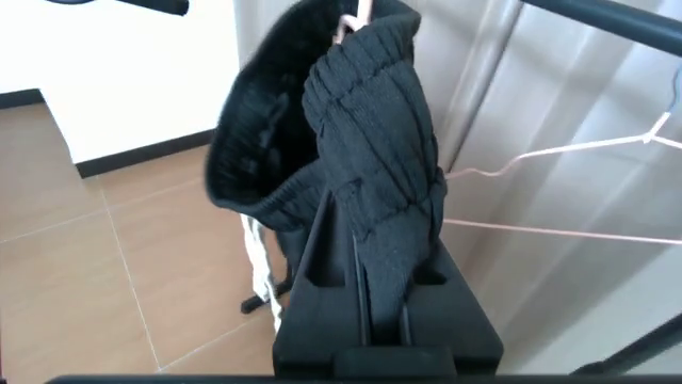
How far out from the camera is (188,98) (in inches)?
67.16

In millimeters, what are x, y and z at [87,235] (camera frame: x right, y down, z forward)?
(-1028, 175, 1361)

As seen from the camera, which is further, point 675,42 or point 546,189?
point 546,189

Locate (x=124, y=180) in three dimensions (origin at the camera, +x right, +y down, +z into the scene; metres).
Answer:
(-1.047, -0.055, 1.627)

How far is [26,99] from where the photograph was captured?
1.780 metres

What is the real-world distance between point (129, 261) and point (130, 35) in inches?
36.82

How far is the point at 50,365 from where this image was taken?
3.316 feet

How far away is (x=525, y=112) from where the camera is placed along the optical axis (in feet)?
2.249

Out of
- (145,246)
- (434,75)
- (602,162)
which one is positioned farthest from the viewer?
(145,246)

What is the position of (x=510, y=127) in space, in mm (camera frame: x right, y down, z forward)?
(363, -138, 723)

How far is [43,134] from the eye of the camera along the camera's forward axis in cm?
173.2

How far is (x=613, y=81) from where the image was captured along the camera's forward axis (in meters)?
0.552

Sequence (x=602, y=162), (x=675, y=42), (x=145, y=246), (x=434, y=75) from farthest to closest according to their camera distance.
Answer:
1. (x=145, y=246)
2. (x=434, y=75)
3. (x=602, y=162)
4. (x=675, y=42)

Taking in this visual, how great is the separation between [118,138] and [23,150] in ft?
1.597

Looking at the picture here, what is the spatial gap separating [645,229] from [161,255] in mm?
1507

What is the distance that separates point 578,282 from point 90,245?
162.4 centimetres

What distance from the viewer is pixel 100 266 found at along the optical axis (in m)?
1.272

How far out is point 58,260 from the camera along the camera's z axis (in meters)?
1.254

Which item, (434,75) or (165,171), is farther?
(165,171)

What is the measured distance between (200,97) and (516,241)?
158.7cm

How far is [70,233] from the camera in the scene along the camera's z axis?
1354 mm

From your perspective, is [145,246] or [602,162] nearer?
[602,162]

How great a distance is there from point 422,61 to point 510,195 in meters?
0.385
